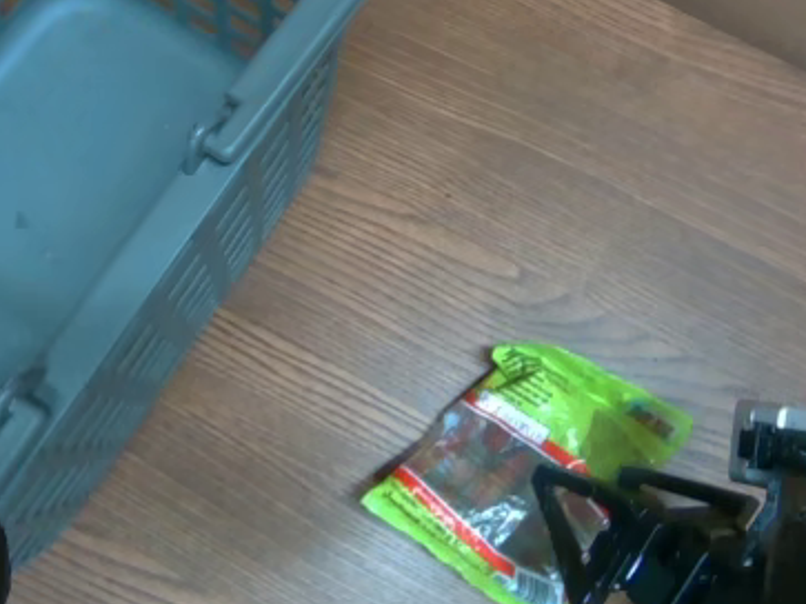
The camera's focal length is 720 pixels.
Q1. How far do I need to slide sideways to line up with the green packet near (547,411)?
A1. right: 105 millimetres

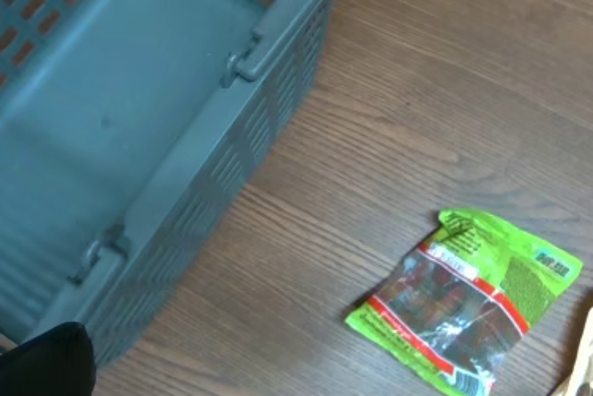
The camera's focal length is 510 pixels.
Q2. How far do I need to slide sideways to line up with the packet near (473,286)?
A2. right: 101 millimetres

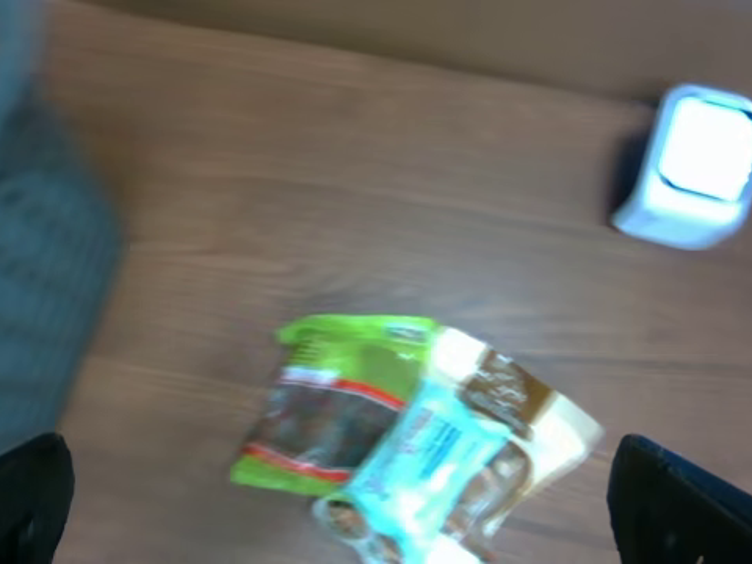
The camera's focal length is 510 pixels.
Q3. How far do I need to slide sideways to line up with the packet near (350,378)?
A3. right: 14 millimetres

